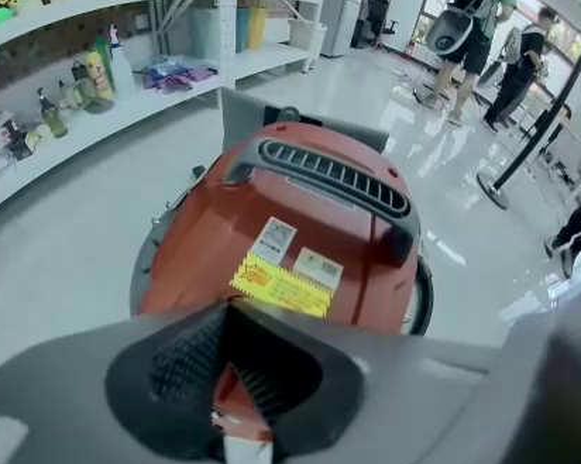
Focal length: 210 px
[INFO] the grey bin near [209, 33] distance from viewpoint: 0.774 m.
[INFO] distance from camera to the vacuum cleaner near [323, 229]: 0.159 m.
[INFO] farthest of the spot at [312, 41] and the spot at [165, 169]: The spot at [312, 41].
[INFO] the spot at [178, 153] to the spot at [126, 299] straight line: 0.583 m.
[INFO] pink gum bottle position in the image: Not found.
